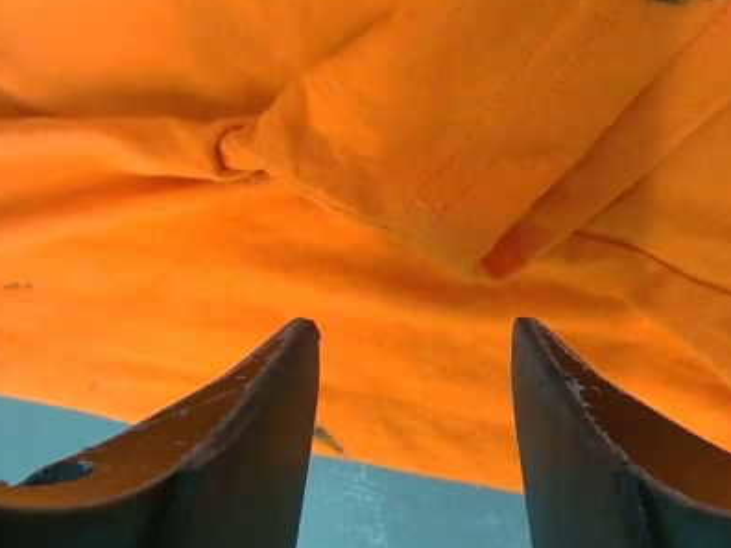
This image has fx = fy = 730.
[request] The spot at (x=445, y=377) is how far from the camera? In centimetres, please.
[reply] Close to 18.8 centimetres.
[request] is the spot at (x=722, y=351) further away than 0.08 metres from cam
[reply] Yes
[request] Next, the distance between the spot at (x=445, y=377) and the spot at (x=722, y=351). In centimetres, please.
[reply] It's about 6.9 centimetres.
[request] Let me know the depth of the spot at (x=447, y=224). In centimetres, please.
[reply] Approximately 16.3 centimetres.
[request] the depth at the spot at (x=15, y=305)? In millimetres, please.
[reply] I'd say 236 millimetres.
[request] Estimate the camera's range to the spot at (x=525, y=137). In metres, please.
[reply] Somewhere near 0.151 metres.
